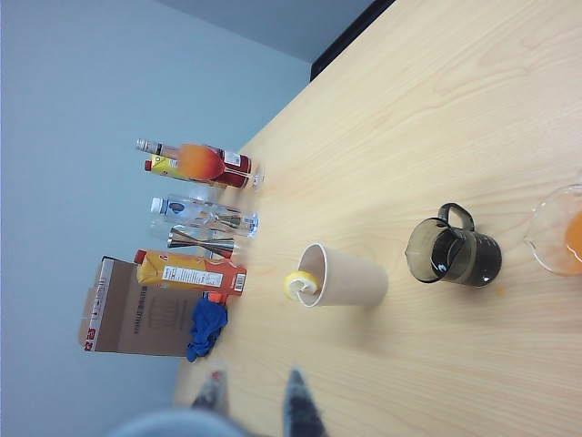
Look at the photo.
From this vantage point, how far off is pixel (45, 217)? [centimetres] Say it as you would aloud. one hundred seventy-six centimetres
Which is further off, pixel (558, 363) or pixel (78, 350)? pixel (78, 350)
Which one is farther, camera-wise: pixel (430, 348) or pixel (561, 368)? pixel (430, 348)
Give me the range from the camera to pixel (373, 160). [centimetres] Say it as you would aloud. fifty-nine centimetres
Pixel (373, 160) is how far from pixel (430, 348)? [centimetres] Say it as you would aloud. twenty-seven centimetres
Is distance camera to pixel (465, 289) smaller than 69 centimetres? yes
